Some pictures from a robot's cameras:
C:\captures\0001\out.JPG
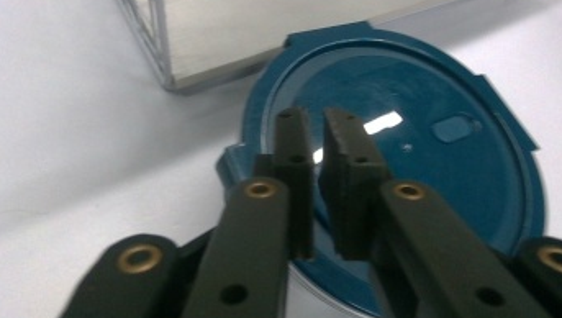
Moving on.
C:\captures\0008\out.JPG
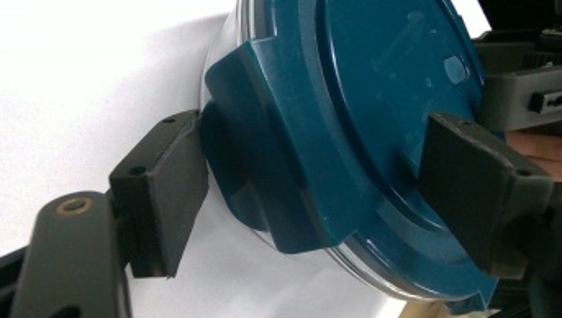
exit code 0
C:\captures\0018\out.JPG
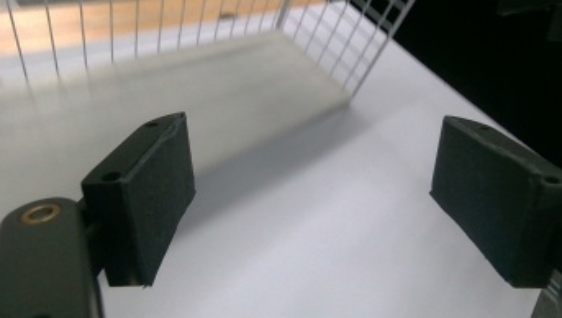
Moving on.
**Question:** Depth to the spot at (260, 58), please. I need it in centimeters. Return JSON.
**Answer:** {"estimate_cm": 44.5}

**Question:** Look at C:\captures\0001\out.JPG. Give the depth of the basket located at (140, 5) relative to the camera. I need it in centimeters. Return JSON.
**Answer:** {"estimate_cm": 23.4}

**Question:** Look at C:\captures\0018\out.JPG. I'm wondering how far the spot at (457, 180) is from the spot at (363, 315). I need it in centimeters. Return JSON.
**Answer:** {"estimate_cm": 23.1}

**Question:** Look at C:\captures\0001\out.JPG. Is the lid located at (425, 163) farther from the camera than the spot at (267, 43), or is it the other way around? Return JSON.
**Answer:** {"estimate": "spot at (267, 43)"}

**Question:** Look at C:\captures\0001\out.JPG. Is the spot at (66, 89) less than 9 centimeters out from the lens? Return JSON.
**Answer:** {"estimate": false}

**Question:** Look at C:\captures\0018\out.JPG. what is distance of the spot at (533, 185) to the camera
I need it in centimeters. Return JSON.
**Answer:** {"estimate_cm": 7.3}

